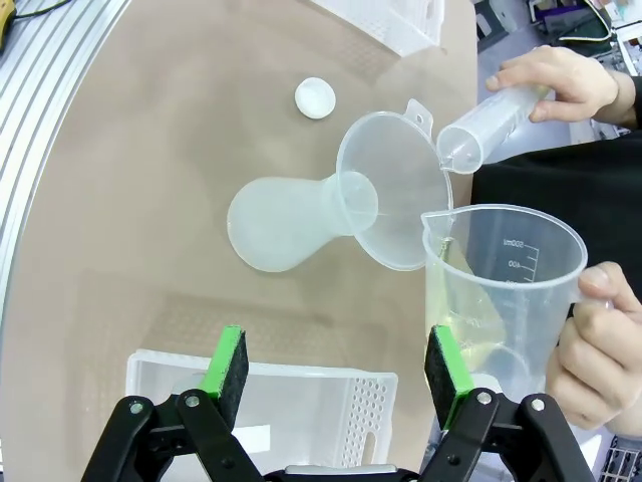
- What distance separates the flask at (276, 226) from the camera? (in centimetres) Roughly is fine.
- 39 cm
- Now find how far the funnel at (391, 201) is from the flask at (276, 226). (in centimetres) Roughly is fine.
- 16 cm
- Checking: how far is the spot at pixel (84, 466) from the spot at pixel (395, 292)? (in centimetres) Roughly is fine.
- 44 cm
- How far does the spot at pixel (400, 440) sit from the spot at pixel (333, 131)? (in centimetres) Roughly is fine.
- 45 cm
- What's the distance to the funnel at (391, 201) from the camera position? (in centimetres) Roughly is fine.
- 27 cm
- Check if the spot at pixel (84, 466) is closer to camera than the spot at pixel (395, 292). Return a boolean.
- true
